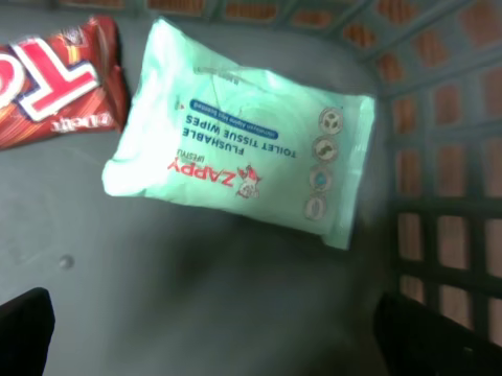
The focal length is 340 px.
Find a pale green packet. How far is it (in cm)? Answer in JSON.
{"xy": [243, 144], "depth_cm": 17.7}
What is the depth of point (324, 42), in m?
0.194
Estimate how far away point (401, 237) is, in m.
0.207
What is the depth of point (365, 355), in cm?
21.1
